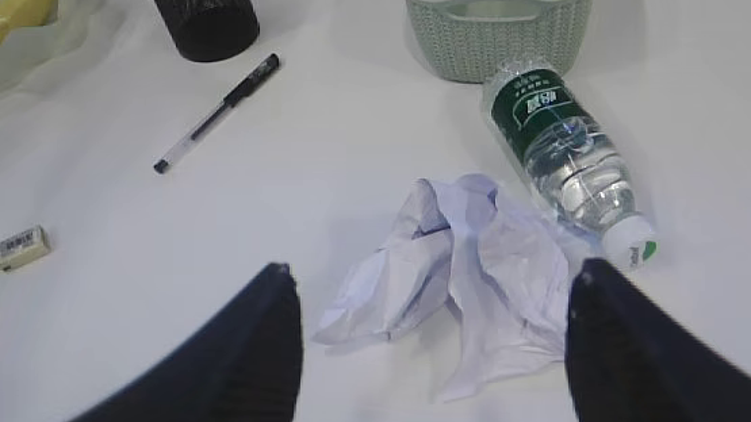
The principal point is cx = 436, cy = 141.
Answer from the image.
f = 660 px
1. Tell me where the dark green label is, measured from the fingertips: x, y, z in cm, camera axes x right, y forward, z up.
[6.9, 33.5, 5.2]
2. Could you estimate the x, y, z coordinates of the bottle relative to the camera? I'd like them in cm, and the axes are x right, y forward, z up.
[9.0, 42.4, -1.8]
